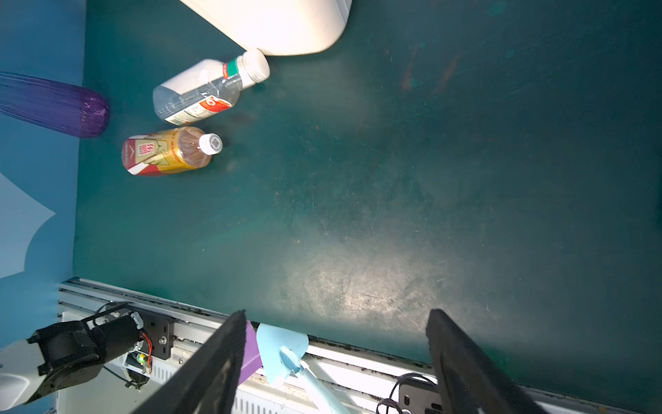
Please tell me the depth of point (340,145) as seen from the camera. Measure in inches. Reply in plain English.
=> The estimated depth of point (340,145) from the camera is 13.1 in.
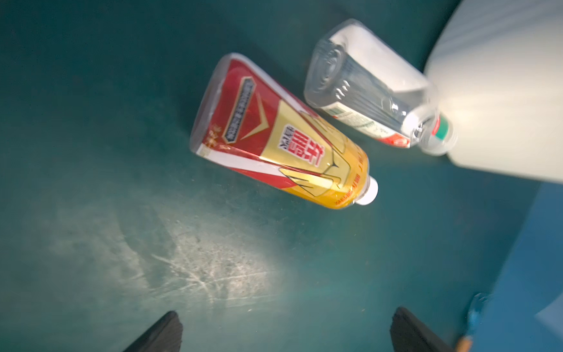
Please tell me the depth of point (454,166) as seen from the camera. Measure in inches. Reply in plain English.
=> The estimated depth of point (454,166) from the camera is 14.6 in.
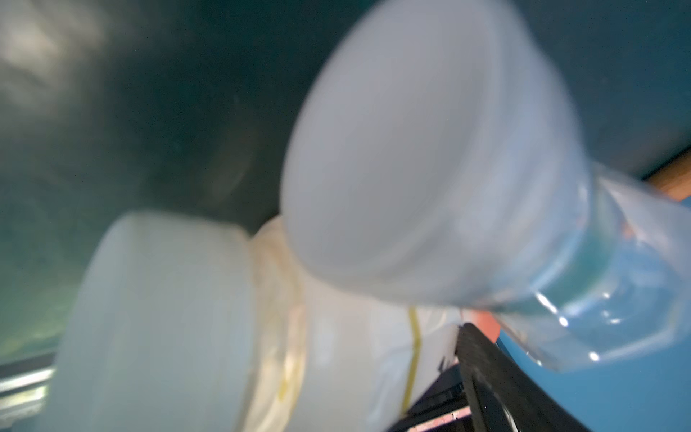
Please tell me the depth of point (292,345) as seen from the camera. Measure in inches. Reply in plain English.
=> The estimated depth of point (292,345) from the camera is 2.5 in.
